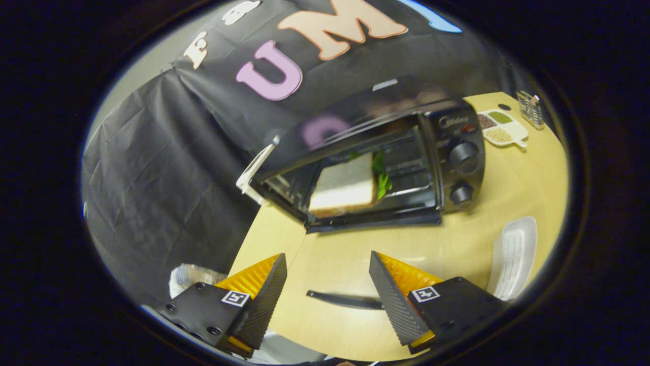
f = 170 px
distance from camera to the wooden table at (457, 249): 18.1 cm
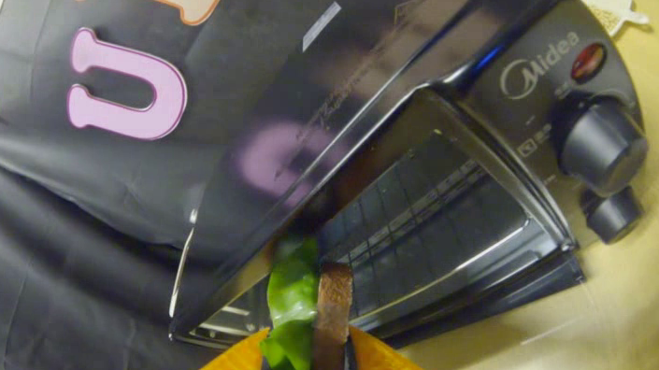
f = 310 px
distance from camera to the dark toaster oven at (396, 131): 8.8 cm
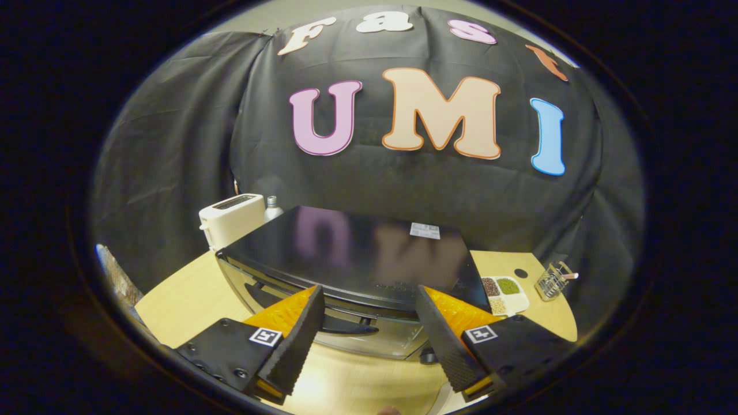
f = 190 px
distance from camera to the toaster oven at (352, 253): 21.6 cm
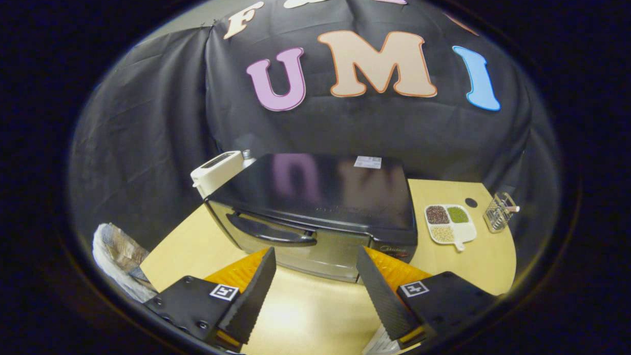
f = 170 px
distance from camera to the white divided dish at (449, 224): 31.7 cm
